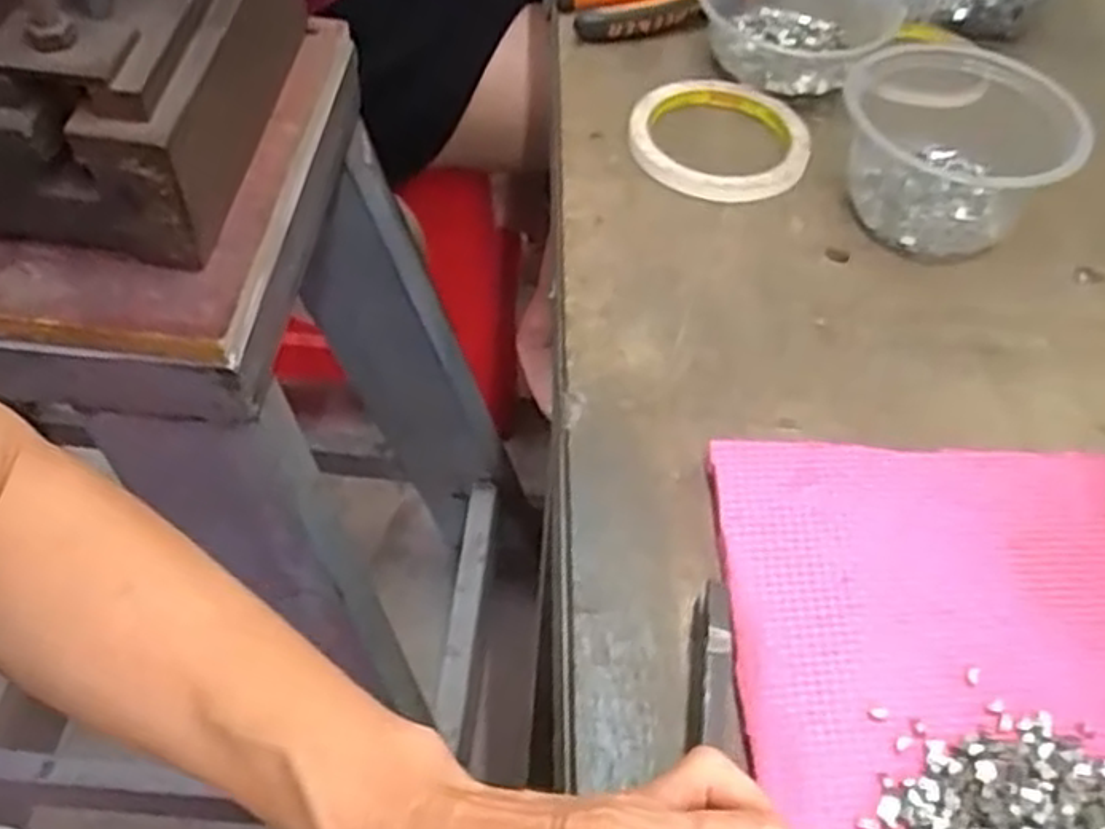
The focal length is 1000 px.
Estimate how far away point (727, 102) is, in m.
0.543
